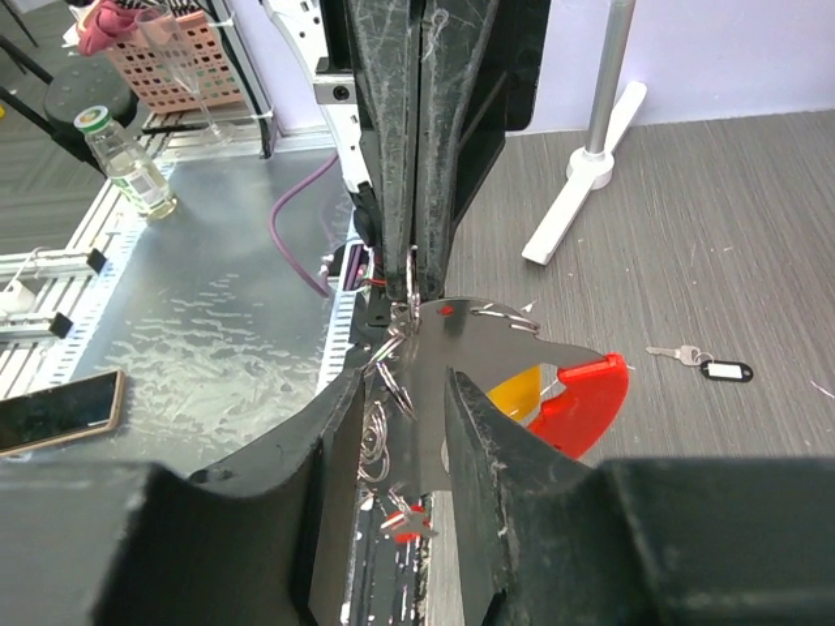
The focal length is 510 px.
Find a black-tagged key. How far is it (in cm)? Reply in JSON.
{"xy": [716, 369], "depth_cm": 51.2}
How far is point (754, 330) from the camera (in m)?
0.532
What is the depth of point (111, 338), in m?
0.673
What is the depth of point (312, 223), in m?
0.734
